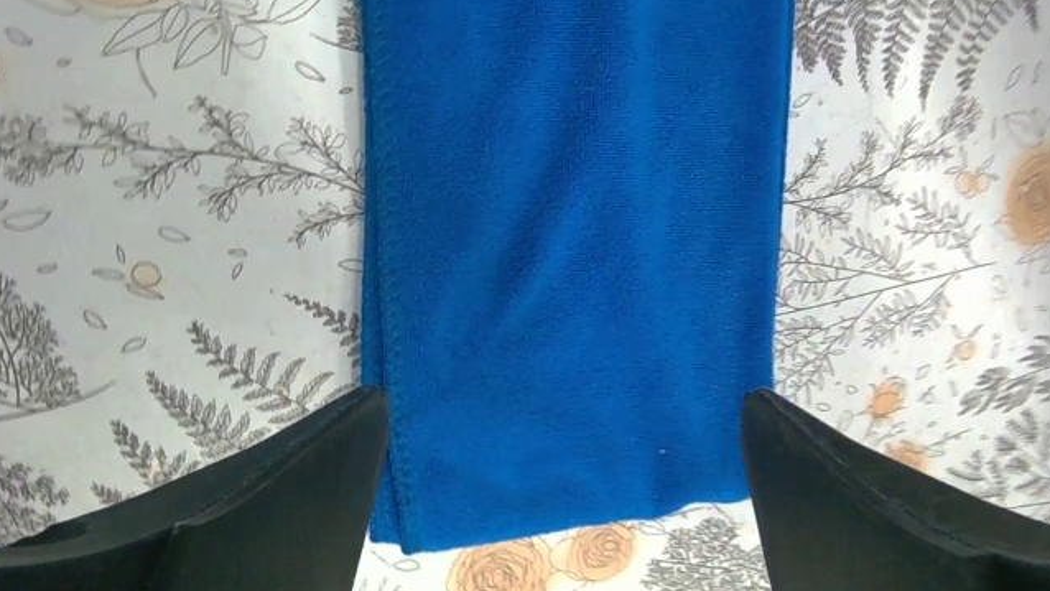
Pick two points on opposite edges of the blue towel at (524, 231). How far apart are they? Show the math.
Physical size ≈ 14.9 cm
Endpoints: (367, 231), (777, 231)
Apparent size = 777 − 367 = 410 px
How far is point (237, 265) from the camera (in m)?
0.214
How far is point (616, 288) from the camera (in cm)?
25.1
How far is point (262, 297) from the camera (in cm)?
21.8
